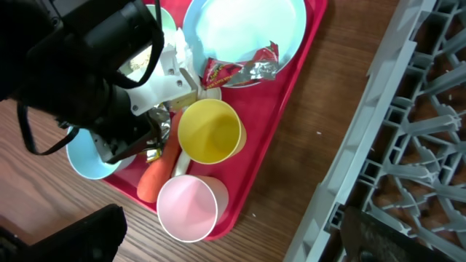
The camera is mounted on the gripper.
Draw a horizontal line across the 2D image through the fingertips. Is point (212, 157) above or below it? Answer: above
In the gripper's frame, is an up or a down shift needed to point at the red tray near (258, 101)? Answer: down
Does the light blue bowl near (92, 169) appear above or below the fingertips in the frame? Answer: above
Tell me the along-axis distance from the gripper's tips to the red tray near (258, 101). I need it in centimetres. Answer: approximately 25.8 cm
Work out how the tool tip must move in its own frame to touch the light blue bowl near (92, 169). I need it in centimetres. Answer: 22.4 cm left, 14.4 cm down, 24.5 cm forward
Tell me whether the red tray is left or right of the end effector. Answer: right
